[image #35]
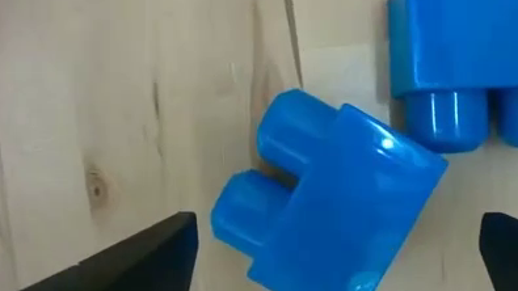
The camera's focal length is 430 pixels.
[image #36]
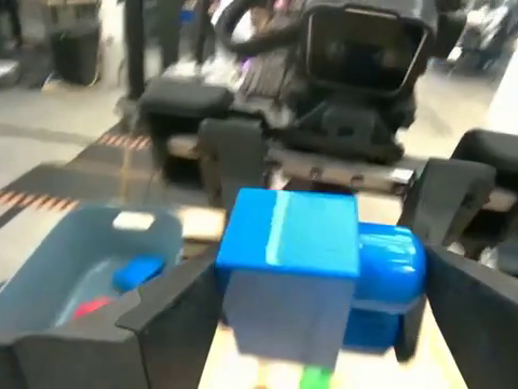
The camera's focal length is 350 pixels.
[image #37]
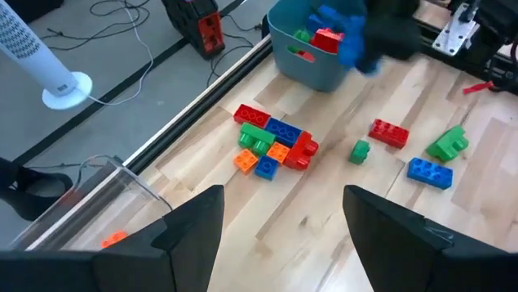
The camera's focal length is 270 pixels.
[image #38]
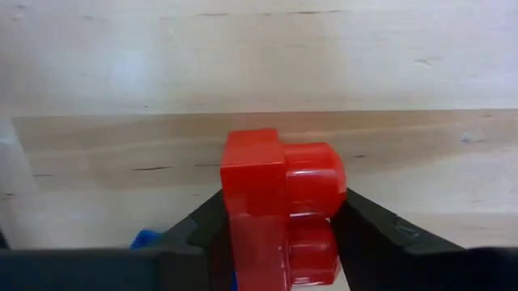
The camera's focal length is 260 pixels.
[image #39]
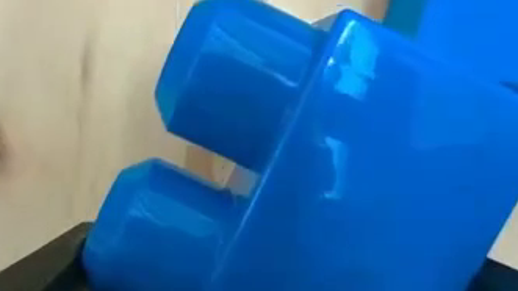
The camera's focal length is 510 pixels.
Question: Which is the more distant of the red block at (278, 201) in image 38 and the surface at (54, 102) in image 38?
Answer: the surface at (54, 102) in image 38

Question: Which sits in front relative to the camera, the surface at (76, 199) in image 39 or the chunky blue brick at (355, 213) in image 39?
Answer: the chunky blue brick at (355, 213) in image 39

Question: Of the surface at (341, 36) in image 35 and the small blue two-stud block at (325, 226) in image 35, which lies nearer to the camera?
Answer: the small blue two-stud block at (325, 226) in image 35

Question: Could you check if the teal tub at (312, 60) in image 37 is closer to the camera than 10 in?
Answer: nope

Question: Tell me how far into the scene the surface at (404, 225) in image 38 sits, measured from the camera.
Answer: 2.7 in

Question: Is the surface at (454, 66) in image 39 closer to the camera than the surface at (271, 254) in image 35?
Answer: yep

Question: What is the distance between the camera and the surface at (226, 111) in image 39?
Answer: 3.0 in

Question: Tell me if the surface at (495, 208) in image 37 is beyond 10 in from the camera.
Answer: yep

